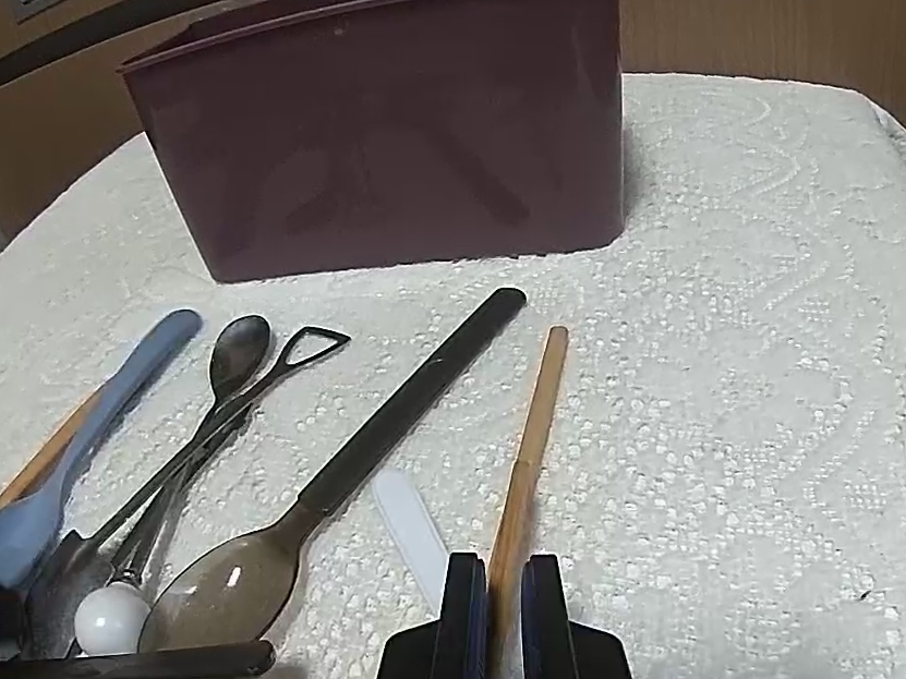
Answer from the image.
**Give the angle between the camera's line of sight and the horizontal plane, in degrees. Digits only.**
39

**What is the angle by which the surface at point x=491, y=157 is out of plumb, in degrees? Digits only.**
0

